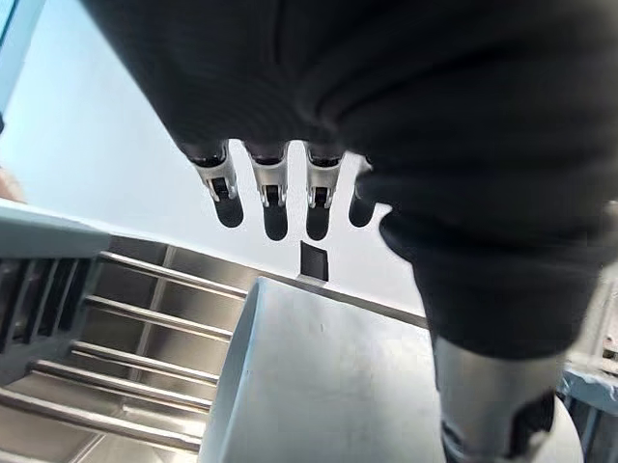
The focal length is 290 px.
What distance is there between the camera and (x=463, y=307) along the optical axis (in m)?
0.064

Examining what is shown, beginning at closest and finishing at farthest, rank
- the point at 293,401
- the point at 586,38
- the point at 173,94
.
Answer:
the point at 586,38, the point at 173,94, the point at 293,401

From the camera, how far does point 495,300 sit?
0.060 meters

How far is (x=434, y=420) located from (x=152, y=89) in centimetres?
14.0

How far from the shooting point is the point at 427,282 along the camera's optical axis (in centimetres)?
7.0

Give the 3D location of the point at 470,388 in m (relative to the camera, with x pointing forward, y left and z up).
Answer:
(0.073, -0.038, -0.037)

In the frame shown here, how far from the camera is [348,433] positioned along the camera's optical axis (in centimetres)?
9.7

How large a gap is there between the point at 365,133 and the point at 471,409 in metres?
0.074

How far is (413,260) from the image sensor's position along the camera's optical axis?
7.2 cm

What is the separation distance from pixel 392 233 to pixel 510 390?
0.151 ft

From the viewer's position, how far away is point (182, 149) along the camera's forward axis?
0.101 metres

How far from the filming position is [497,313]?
6.1 centimetres

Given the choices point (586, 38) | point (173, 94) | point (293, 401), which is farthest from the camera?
point (293, 401)

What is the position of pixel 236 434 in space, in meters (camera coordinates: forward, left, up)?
(0.087, 0.025, -0.058)

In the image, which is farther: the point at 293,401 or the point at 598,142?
the point at 293,401

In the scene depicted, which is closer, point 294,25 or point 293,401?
point 294,25

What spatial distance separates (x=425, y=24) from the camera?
4.5 cm

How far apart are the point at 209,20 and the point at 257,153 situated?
0.072m

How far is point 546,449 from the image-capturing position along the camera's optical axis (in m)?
0.106

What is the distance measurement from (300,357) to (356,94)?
9.0 centimetres

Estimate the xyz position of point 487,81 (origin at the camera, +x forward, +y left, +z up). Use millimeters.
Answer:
(48, -28, 26)

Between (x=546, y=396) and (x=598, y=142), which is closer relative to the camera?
(x=598, y=142)
